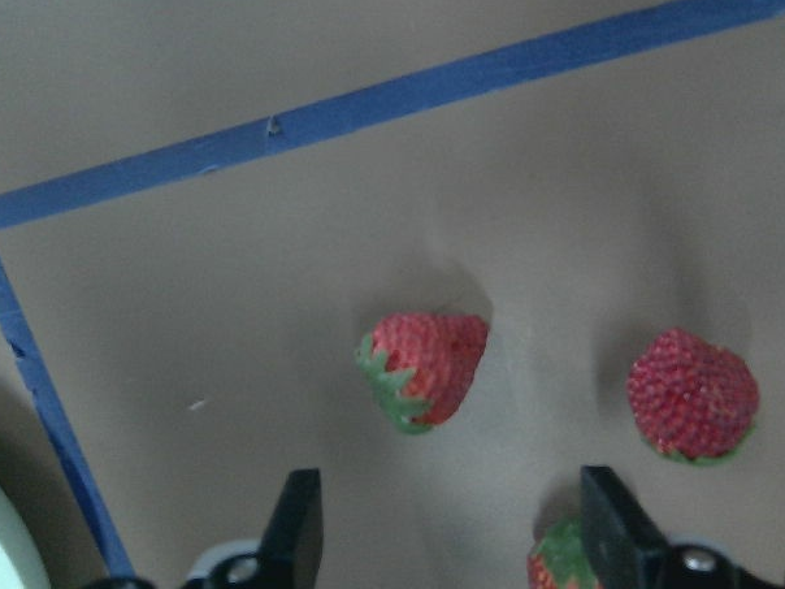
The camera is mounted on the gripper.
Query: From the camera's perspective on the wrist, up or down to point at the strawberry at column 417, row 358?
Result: up
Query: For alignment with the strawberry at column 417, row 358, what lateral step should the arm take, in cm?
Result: left 0.9
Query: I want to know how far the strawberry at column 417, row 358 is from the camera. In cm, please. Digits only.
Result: 15.1
